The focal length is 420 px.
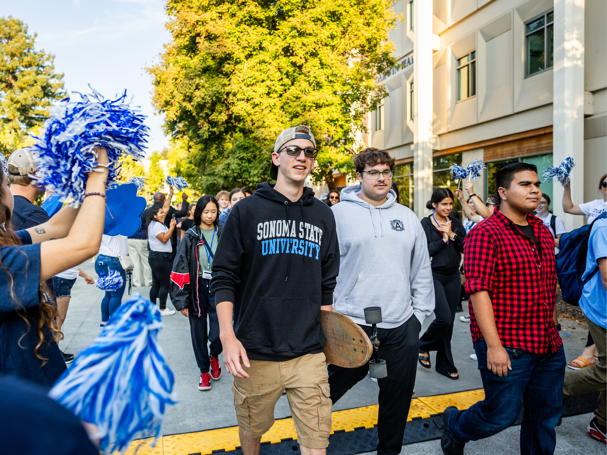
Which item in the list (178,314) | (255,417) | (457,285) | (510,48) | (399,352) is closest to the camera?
(255,417)

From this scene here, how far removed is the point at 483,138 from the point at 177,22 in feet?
38.0

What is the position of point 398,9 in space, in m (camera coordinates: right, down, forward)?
(4.25, -9.72, 18.81)

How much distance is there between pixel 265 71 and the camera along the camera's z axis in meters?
14.0

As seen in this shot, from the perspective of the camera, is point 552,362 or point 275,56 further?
point 275,56

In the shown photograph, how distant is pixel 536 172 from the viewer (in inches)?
115

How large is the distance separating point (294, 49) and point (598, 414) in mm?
13398

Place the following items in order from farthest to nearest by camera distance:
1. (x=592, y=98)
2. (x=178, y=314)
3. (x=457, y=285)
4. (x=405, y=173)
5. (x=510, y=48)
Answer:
1. (x=405, y=173)
2. (x=510, y=48)
3. (x=592, y=98)
4. (x=178, y=314)
5. (x=457, y=285)

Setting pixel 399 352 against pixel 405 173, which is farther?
pixel 405 173

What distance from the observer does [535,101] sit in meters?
11.4

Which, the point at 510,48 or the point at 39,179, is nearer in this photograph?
the point at 39,179

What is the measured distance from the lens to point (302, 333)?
250cm

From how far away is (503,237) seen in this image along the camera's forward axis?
2.75 metres

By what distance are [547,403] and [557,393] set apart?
92mm

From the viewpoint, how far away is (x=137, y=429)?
0.93 m

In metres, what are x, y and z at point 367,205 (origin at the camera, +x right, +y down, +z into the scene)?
(0.49, -0.17, 3.25)

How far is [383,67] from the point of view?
17312 mm

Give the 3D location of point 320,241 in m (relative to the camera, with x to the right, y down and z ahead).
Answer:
(0.11, 0.09, 2.68)

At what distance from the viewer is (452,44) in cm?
1507

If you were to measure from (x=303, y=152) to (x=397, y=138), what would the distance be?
1748 centimetres

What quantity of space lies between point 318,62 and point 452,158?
613 cm

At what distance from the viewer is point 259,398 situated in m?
2.51

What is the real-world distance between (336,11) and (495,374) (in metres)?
14.9
